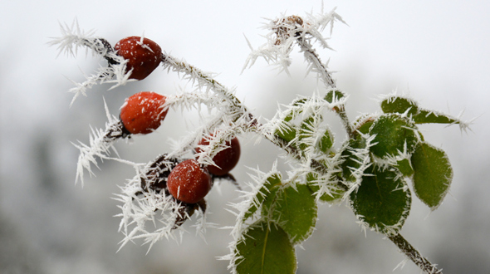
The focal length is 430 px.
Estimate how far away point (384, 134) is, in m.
0.099
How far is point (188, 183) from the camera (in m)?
0.110
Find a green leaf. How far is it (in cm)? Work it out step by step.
Position in the image: (431, 174)
Endpoints: (428, 144), (434, 208)
Span in the image = √((434 - 428)² + (208 - 144)²) = 64 px
Physical span ≈ 1.8 cm
Depth = focal length × physical span / span in the image = 430 × 1.8 / 64 = 12.1 cm
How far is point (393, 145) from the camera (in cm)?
9.8
